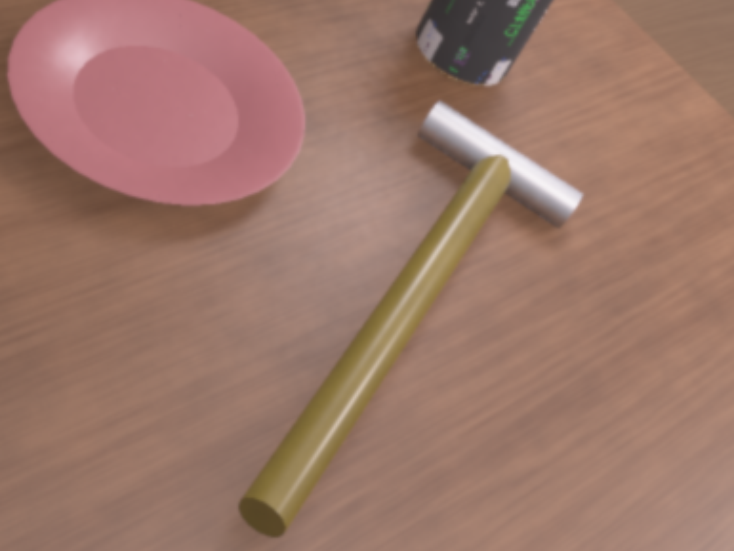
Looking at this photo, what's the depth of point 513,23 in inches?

29.2 in

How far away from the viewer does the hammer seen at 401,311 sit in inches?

23.7 in

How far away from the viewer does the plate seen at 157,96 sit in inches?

26.0 in

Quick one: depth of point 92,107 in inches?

25.0 in

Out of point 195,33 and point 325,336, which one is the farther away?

Point 195,33

